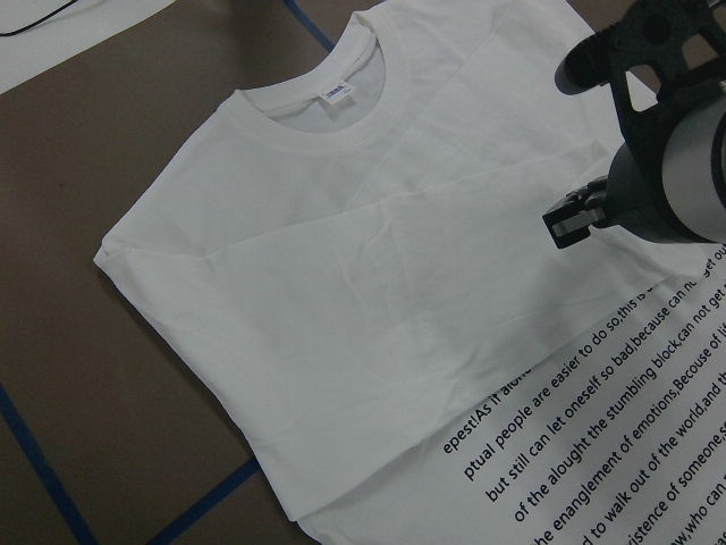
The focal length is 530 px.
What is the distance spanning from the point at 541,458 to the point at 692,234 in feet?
0.65

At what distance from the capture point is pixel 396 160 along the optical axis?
477 millimetres

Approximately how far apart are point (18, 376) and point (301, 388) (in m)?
0.21

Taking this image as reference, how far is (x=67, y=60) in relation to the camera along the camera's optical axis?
0.49 meters

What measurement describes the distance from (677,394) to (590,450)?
3.51 inches

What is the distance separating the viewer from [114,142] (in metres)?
0.46

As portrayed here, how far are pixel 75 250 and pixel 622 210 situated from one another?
1.320 feet

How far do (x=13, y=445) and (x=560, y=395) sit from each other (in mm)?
403

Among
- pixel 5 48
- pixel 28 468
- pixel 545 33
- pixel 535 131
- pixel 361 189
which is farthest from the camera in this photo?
pixel 5 48

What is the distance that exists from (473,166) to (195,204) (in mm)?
247

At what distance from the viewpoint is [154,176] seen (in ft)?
1.49

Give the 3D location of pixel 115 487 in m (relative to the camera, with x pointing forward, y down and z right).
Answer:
(0.365, 0.147, -0.172)

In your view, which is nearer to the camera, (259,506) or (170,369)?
(259,506)

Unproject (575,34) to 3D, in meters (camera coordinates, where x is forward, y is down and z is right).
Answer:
(0.547, -0.250, 0.220)

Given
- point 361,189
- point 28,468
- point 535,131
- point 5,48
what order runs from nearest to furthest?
1. point 28,468
2. point 361,189
3. point 535,131
4. point 5,48

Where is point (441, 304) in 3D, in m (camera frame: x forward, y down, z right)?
(0.428, 0.024, 0.063)

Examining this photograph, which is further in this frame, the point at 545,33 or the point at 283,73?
the point at 545,33

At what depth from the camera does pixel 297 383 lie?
1.305 feet

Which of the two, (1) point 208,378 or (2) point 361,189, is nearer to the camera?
(1) point 208,378

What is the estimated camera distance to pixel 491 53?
0.53 meters

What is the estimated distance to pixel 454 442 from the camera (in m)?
0.39

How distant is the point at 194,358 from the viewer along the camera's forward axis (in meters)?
0.40

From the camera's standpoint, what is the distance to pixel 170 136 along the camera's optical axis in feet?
1.54
